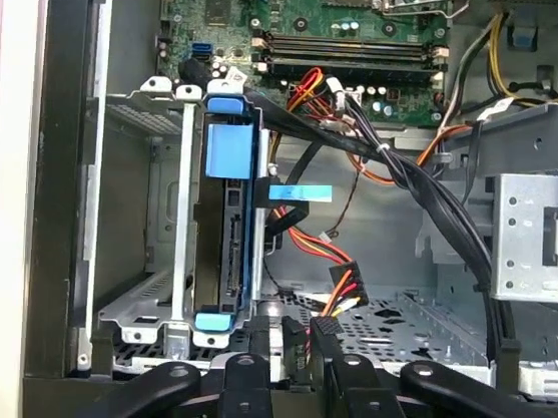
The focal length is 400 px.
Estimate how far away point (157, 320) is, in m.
0.20
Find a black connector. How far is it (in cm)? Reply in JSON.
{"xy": [352, 267], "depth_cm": 22.2}
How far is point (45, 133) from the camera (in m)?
0.18
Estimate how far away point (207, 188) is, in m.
0.20
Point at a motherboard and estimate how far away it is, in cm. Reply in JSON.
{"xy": [266, 9], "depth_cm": 33.9}
